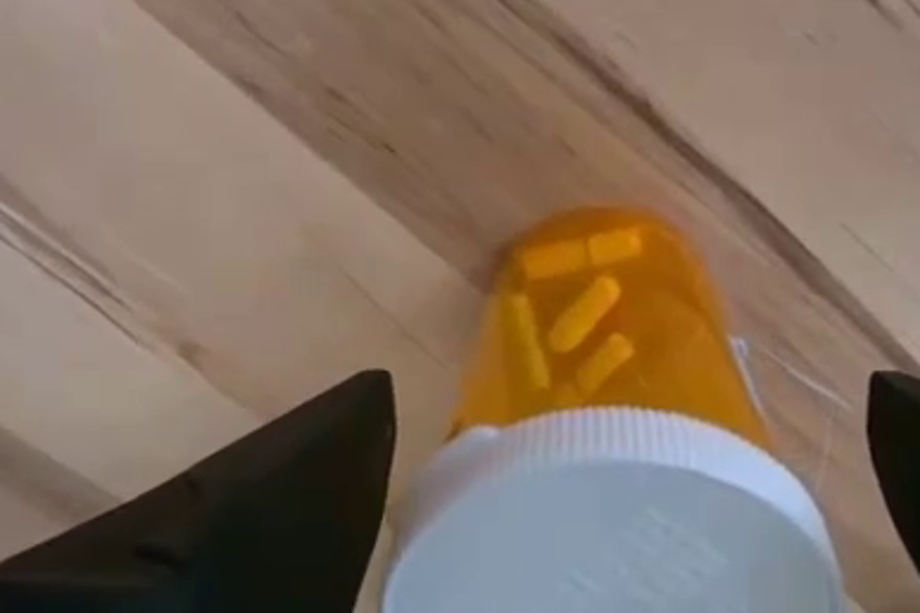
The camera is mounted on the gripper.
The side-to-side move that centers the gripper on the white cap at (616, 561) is 0.6 cm left.
